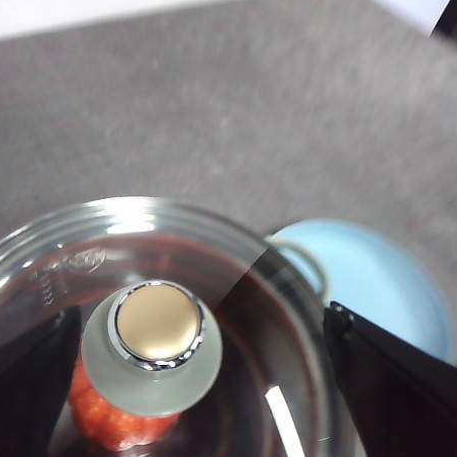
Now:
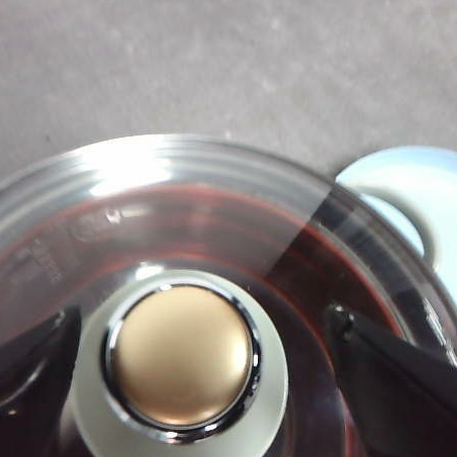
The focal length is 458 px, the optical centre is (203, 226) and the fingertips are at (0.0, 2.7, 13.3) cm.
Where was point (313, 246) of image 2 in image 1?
[251, 290]
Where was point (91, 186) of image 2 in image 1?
[88, 230]
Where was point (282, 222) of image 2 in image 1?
[229, 270]
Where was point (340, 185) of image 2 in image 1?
[273, 246]
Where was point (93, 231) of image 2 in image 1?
[83, 265]
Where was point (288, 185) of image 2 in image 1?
[232, 240]
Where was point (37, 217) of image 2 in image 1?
[46, 250]
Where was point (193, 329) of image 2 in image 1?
[167, 308]
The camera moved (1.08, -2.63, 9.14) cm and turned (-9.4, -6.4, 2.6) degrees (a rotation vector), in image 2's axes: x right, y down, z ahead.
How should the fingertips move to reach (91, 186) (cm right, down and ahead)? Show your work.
Match in image 1: (88, 230)
Lens distortion: small
Without the rotation = (88, 230) rotated by (9.4, 6.4, -2.6) degrees = (139, 159)
Shift in x = 139 - 91 = 48 px
Pixels from centre = 139 - 203 = -64 px
Depth = (focal length * move right - pixels from centre * move ahead) / shift = (458 * 1.08 - (-64) * 9.14) / 48 = (494.64 - (-584.96)) / 48 = 1079.6 / 48 = 22.5 cm
Right of the camera = (x - centre x) * depth / focal length = (91 - 203) * 22.5 / 458 = -5.5 cm
Down from the camera = (y - centre y) * depth / focal length = (186 - 226) * 22.5 / 458 = -2.0 cm
From the fingertips = (right, down, depth) - fingertips = (-5.5, -2.0, 22.5) - (0.0, 2.7, 13.3) = (-5.5, -4.7, 9.2) cm
Between the fingers? no
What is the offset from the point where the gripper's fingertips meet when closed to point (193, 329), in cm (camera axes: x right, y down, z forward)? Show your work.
Match in image 1: (167, 308)
Lens distortion: small
Without the rotation = (167, 308) rotated by (9.4, 6.4, -2.6) degrees = (220, 232)
Shift in y = 232 - 329 = -97 px
Pixels from centre = 232 - 226 = 6 px
Depth = (focal length * move down - pixels from centre * move ahead) / shift = (458 * (-2.63) - 6 * 9.14) / (-97) = (-1204.54 - 54.84) / (-97) = -1259.38 / (-97) = 13.0 cm
Right of the camera = (x - centre x) * depth / focal length = (193 - 203) * 13.0 / 458 = -0.3 cm
Down from the camera = (y - centre y) * depth / focal length = (329 - 226) * 13.0 / 458 = 2.9 cm
From the fingertips = (right, down, depth) - fingertips = (-0.3, 2.9, 13.0) - (0.0, 2.7, 13.3) = (-0.3, 0.2, -0.3) cm
Between the fingers? yes
